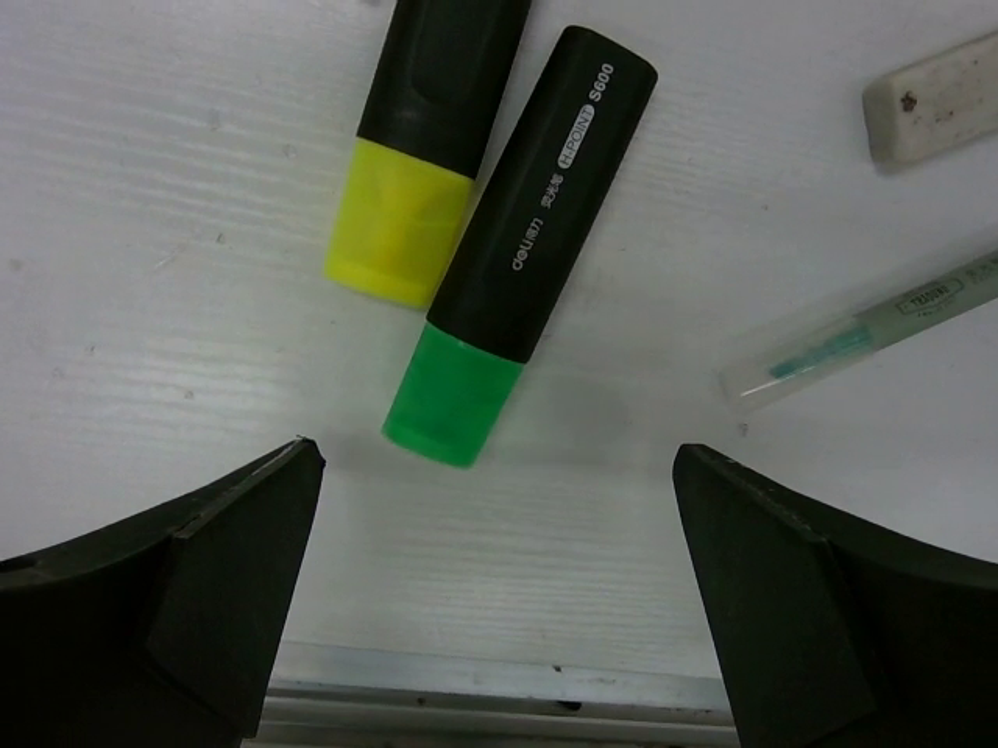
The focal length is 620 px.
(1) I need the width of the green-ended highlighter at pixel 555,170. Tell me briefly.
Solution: Best guess: 26 mm.
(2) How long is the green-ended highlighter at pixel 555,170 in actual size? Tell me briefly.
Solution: close to 103 mm
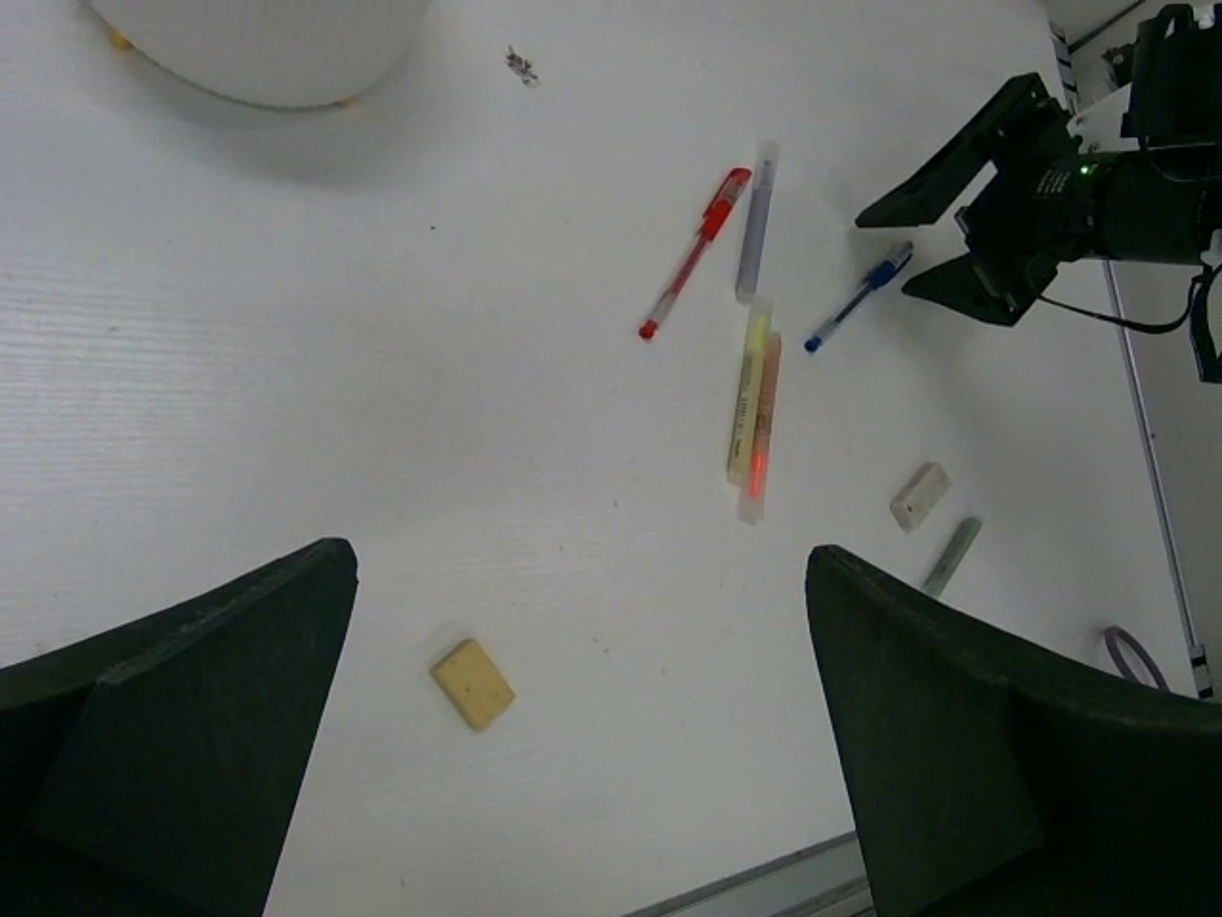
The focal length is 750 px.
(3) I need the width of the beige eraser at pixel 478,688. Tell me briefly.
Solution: Best guess: 23 mm.
